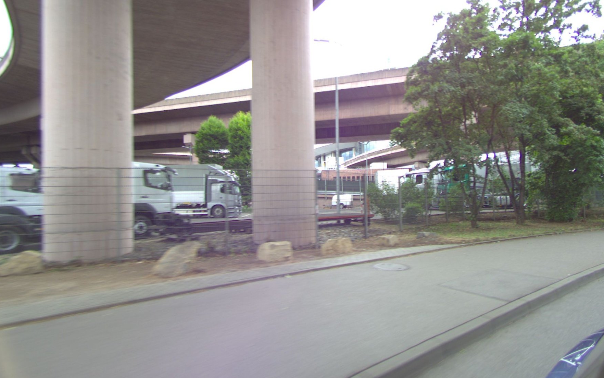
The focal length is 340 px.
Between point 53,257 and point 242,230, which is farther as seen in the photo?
point 242,230

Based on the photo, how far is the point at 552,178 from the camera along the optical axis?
17.4 m

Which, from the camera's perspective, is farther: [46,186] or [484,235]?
[484,235]

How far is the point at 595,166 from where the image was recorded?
13.3 m

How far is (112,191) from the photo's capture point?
332 inches

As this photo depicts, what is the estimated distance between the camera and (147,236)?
12395mm

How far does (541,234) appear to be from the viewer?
1130 cm

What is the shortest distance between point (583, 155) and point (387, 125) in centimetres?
4188

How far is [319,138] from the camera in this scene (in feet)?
200

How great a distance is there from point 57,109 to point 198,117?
46.3m

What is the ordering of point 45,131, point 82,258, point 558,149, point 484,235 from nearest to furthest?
point 82,258, point 45,131, point 484,235, point 558,149

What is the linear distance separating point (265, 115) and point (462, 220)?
37.5ft

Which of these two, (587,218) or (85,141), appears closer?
(85,141)

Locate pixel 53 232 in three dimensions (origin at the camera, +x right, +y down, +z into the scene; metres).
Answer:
(-5.53, 0.93, 7.51)

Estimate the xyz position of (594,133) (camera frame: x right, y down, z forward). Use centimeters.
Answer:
(1154, -213, 1354)

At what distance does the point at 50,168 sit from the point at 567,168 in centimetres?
2172

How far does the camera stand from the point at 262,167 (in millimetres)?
9993

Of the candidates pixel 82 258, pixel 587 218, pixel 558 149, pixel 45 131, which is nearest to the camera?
pixel 82 258

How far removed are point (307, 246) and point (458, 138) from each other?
29.3 ft

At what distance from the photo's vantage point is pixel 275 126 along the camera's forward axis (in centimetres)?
985

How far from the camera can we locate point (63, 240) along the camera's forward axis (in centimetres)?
790

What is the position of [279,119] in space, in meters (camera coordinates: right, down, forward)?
(-0.64, -1.93, 9.84)

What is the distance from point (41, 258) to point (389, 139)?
41.4 feet
